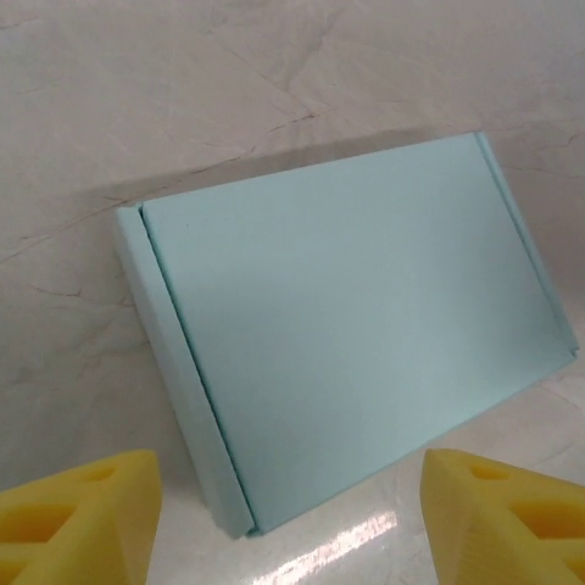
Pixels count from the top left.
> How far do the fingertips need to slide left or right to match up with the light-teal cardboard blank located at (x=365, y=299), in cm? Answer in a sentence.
Measured sideways from the fingers, the position of the light-teal cardboard blank located at (x=365, y=299) is 2.5 centimeters to the right.
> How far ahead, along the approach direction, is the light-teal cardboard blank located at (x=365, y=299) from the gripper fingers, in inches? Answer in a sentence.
Ignoring sideways offset, the light-teal cardboard blank located at (x=365, y=299) is ahead of the fingertips along the gripper's pointing direction by 2.9 inches.
